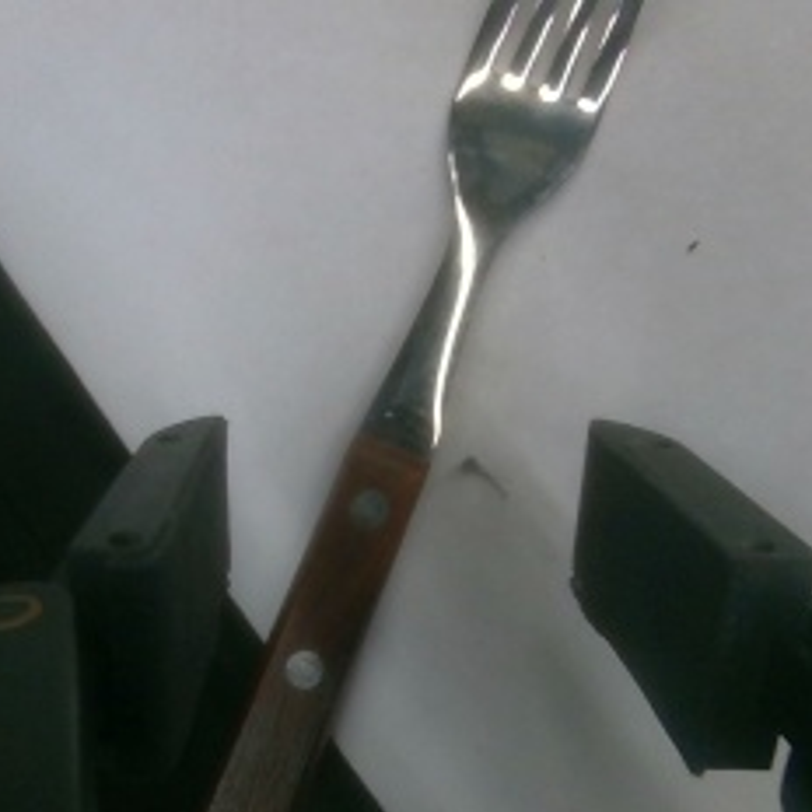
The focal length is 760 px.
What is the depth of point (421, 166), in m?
0.130
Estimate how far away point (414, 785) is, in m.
0.128
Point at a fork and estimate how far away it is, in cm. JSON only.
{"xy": [533, 89], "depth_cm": 12.7}
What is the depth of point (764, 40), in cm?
12.6
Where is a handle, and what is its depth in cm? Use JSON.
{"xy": [334, 596], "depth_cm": 12.2}
